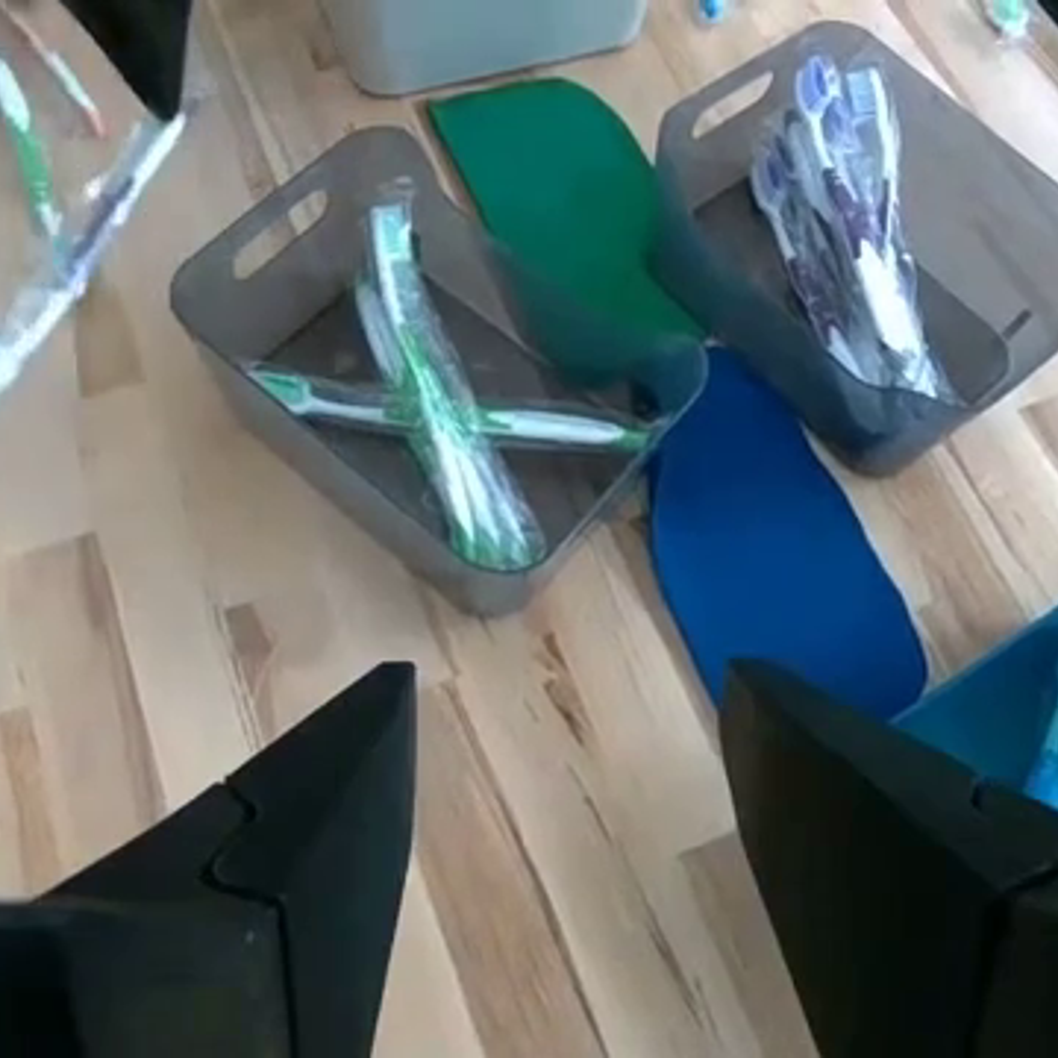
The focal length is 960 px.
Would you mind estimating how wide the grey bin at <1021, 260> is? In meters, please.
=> 0.153m
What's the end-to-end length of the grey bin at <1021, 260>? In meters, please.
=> 0.215m
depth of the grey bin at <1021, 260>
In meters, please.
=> 0.465m
